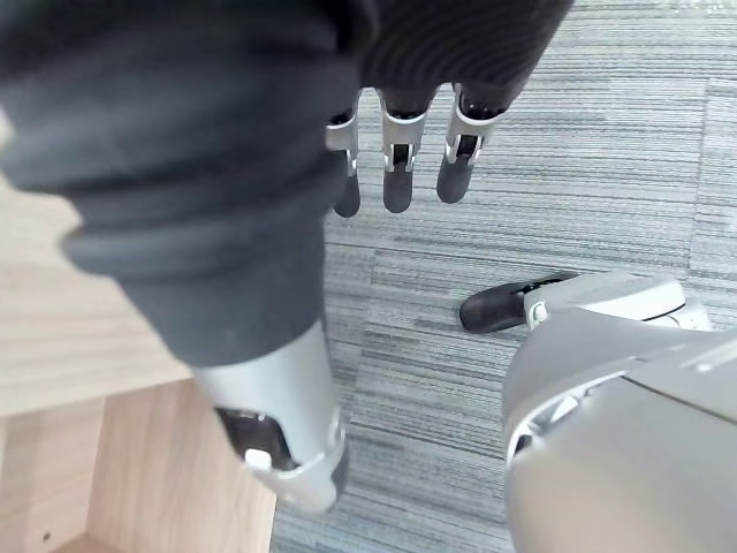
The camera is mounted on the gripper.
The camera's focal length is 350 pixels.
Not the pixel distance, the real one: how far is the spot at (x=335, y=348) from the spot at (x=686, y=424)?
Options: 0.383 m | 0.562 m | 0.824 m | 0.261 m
0.562 m
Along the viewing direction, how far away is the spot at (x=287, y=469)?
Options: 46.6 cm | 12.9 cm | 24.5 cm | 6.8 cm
6.8 cm
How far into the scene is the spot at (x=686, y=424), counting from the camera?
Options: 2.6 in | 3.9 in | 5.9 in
3.9 in
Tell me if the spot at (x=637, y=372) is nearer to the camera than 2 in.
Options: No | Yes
No
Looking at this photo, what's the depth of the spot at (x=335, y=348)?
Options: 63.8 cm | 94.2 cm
63.8 cm
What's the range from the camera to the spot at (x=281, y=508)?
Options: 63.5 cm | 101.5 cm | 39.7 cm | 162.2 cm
63.5 cm
